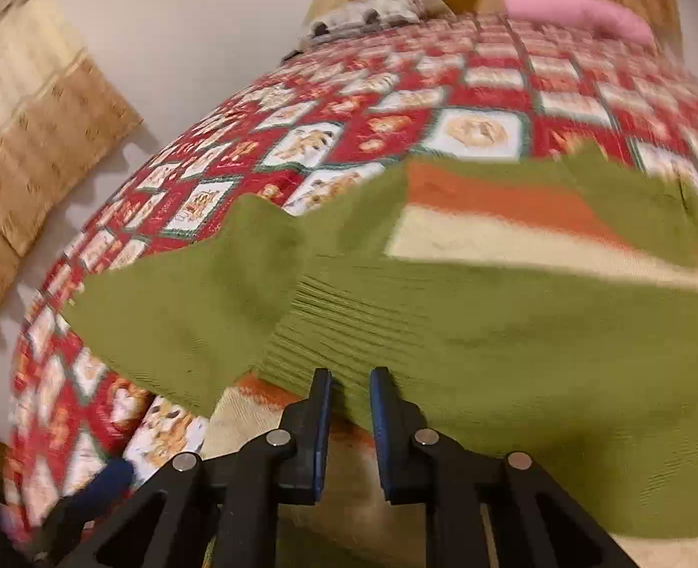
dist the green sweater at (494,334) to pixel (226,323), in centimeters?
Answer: 13.7cm
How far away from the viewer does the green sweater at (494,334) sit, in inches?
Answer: 4.4in
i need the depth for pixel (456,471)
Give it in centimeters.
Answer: 6.1cm
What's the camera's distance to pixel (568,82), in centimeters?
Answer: 26.1cm
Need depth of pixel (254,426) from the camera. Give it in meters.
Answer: 0.110m
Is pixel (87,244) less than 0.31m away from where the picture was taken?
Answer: no
